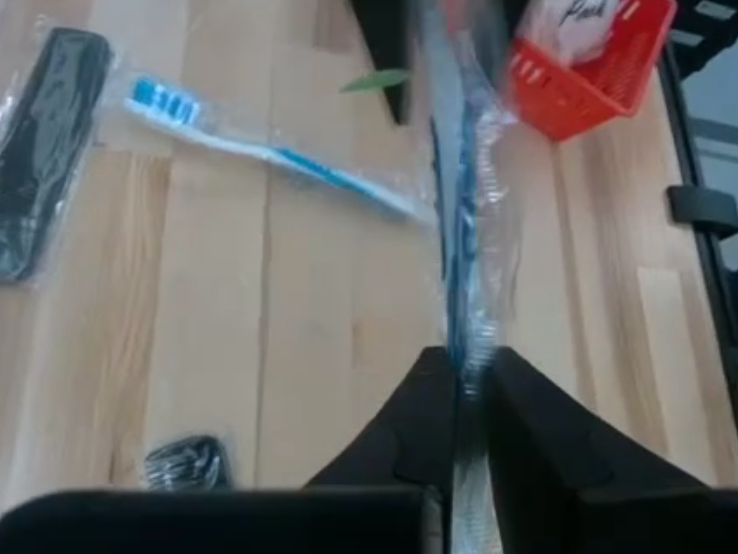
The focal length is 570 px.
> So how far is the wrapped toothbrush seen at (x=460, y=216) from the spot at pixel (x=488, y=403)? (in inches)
1.4
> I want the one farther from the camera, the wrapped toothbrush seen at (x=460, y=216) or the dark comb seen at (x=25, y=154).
dark comb
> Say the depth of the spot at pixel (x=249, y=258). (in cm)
26.9
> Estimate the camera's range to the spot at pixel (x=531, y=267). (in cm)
31.0
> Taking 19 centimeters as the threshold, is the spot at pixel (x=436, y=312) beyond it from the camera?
Yep
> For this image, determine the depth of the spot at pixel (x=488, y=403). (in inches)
3.5
